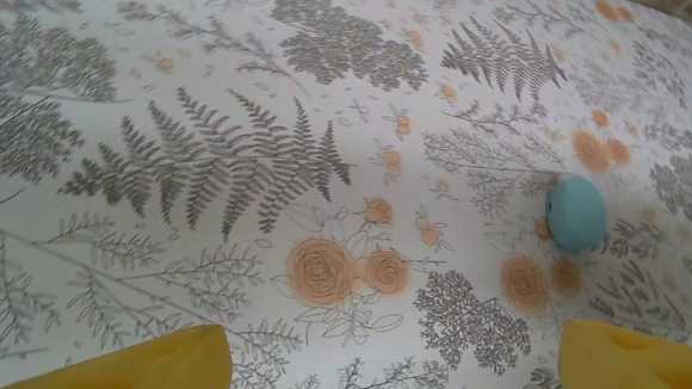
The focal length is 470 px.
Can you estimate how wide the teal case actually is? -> Best guess: 47 millimetres.
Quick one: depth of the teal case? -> 347 millimetres from the camera.
